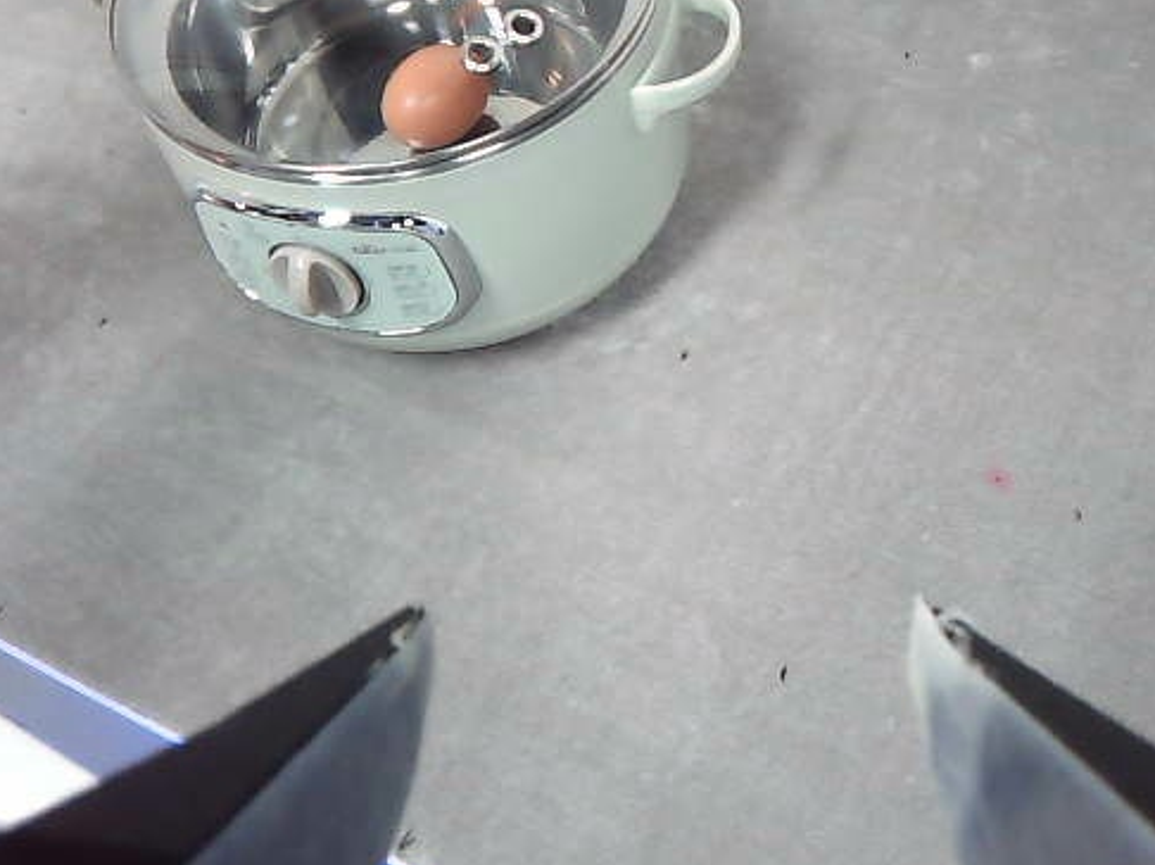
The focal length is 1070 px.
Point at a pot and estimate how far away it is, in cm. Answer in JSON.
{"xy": [543, 229], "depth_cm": 45.2}
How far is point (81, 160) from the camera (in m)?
0.598
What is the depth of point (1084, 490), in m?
0.472
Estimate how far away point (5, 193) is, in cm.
58.9
